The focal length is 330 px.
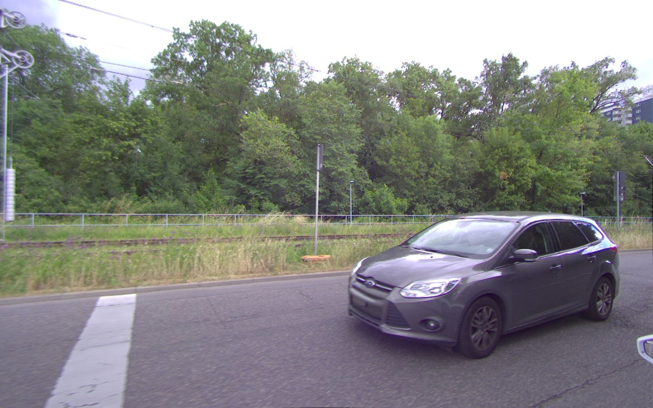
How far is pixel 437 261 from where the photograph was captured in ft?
12.2

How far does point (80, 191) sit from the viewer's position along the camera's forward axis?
25.0 metres

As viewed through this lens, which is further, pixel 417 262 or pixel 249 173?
pixel 249 173

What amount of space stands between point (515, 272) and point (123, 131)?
87.7 feet

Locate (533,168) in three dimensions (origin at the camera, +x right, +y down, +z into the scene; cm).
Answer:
(2371, -423, 3886)

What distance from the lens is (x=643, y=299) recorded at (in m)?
5.78

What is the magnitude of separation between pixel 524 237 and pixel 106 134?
1147 inches

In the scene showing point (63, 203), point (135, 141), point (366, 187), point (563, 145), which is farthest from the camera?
point (563, 145)

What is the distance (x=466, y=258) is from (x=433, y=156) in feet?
116

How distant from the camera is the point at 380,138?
3420 cm

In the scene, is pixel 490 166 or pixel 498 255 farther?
pixel 490 166

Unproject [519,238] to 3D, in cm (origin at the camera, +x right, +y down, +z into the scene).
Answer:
(251, 41, 442)

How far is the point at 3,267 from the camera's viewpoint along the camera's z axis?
218 inches

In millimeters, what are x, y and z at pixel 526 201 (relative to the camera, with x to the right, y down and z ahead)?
(24015, -620, 40601)

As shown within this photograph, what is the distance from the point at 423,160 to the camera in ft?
133

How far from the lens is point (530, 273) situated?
12.6 feet

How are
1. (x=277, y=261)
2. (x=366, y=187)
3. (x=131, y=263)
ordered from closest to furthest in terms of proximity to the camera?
(x=131, y=263)
(x=277, y=261)
(x=366, y=187)

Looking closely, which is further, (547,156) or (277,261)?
(547,156)

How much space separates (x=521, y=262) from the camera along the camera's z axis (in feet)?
12.7

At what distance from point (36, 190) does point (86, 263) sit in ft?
74.7

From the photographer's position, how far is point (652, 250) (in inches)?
505

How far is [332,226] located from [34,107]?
30.6m

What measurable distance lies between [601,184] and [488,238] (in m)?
49.8
